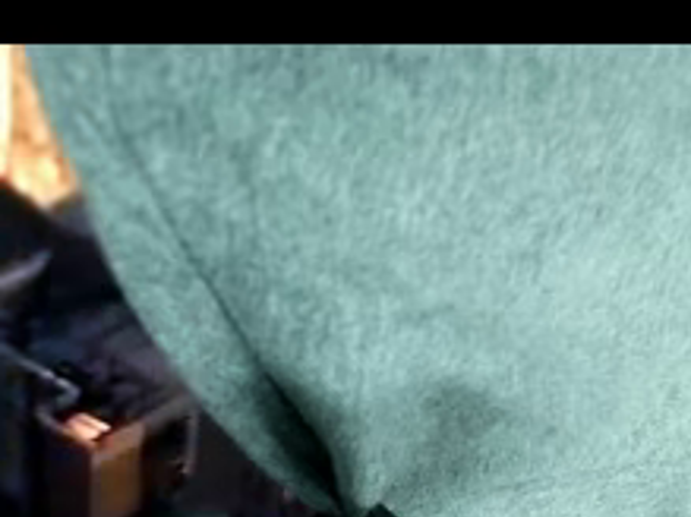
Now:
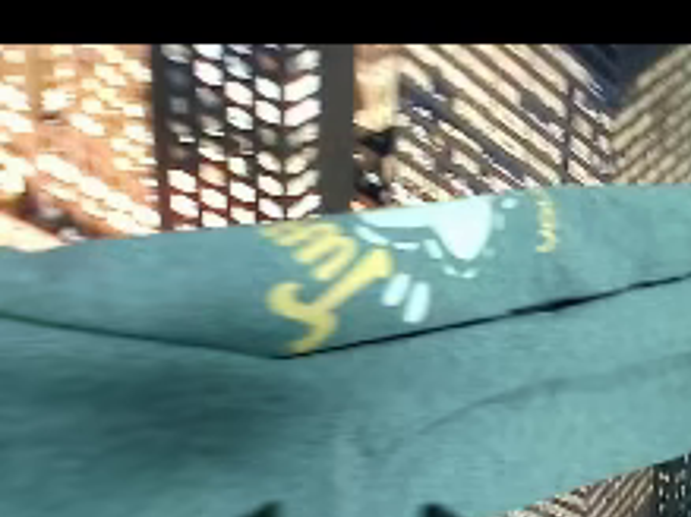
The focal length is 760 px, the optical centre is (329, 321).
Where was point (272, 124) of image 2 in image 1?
out of view
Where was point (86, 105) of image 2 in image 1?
out of view
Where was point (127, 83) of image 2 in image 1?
out of view
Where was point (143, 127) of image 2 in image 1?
out of view
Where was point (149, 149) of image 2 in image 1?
out of view
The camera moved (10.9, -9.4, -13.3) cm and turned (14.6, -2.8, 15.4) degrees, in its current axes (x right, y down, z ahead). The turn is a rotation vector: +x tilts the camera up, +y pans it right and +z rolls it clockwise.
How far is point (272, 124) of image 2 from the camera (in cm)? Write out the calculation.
Match in image 1: out of view, so can't triangulate
Depth by eye ~ 26.7 cm
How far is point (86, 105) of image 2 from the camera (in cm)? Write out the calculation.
Match in image 1: out of view, so can't triangulate
Depth by eye ~ 23.0 cm
